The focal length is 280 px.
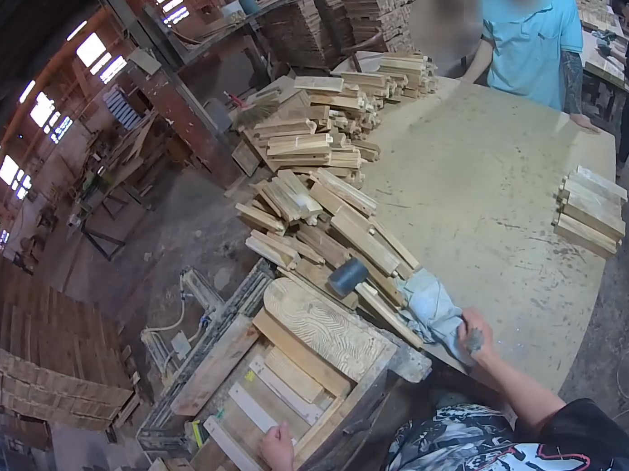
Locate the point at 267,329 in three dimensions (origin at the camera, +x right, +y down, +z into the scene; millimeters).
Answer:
(-148, 287, 815)

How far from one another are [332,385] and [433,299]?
0.348 meters

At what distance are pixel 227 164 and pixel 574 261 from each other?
8.106 feet

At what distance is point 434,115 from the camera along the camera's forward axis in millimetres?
971

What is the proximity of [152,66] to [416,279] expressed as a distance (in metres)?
1.981

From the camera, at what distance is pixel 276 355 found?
2.596 ft

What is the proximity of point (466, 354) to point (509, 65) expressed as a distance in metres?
1.131

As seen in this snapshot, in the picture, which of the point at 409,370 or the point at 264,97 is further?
the point at 264,97

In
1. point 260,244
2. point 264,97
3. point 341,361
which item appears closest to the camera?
point 341,361

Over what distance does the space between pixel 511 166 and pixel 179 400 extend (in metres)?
1.395

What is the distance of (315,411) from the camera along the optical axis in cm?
68.0

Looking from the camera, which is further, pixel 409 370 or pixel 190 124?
pixel 190 124

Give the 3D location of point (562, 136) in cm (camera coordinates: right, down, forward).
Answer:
(92.2, -37.2, 68.8)

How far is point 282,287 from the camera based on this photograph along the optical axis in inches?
31.76

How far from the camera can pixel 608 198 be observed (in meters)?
0.460

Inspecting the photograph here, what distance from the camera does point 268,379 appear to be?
78.7 cm

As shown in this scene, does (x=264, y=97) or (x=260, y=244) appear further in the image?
(x=264, y=97)

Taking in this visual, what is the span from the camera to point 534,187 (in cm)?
67.0

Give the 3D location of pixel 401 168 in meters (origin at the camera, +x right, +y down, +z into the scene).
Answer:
(0.293, -0.228, 0.904)

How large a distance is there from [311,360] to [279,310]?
0.169 m

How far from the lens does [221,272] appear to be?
6.997 ft

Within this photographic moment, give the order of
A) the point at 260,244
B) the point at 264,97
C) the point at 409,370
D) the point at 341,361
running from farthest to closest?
1. the point at 264,97
2. the point at 260,244
3. the point at 341,361
4. the point at 409,370

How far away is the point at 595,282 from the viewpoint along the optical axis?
459 mm
